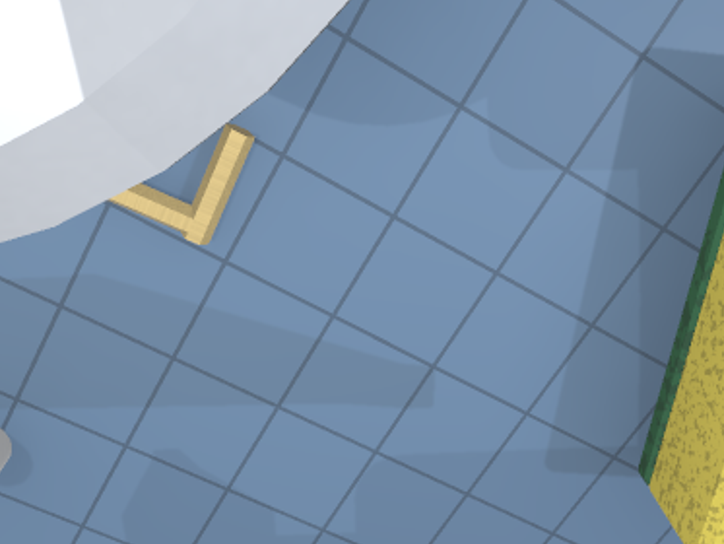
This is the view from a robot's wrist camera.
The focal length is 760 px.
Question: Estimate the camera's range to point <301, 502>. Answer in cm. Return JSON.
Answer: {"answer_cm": 18.3}

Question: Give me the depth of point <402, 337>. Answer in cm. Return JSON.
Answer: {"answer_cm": 16.8}

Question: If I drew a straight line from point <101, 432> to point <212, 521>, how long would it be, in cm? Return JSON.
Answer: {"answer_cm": 3.5}

